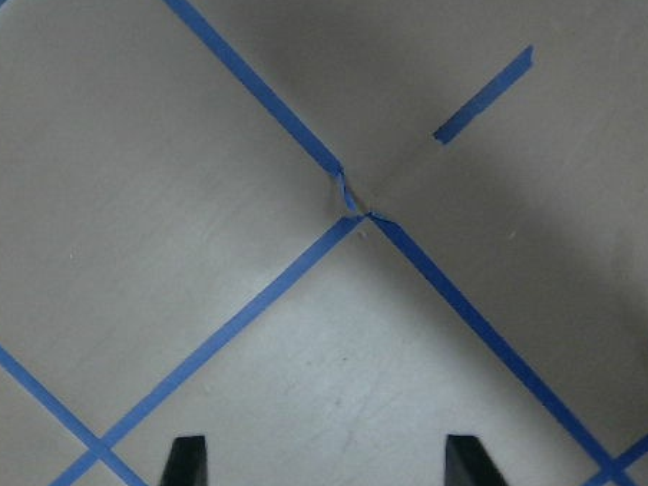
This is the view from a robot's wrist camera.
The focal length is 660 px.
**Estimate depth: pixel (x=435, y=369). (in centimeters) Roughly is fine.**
Around 43 cm.

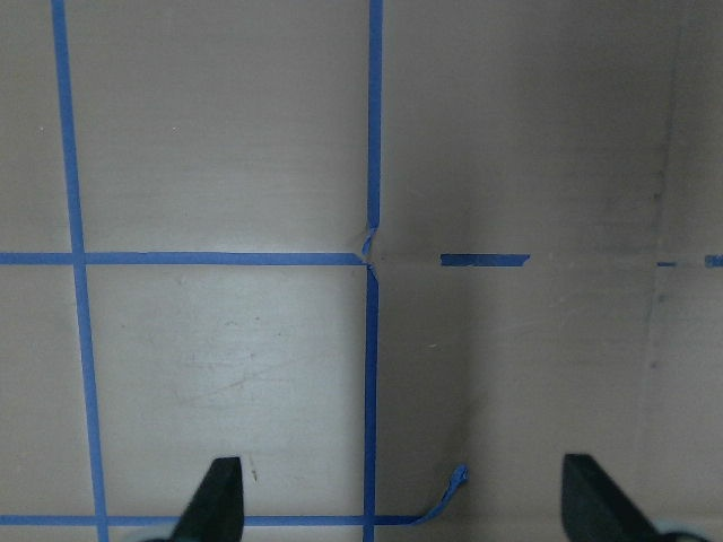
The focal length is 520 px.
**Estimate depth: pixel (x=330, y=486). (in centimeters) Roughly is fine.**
Around 47 cm.

